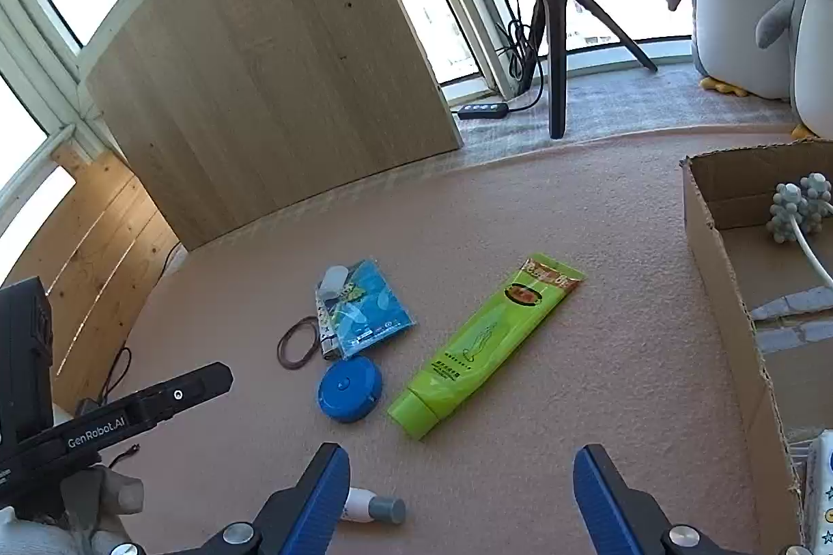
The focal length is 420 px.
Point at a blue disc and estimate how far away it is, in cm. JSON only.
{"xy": [348, 390], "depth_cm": 28.6}
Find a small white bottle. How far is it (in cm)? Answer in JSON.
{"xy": [375, 506], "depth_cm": 22.5}
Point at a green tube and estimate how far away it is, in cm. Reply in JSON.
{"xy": [483, 343], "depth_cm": 26.3}
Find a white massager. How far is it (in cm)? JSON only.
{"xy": [799, 205], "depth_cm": 18.2}
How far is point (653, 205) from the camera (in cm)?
28.6
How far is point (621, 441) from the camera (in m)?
0.21
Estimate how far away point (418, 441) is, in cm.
25.7
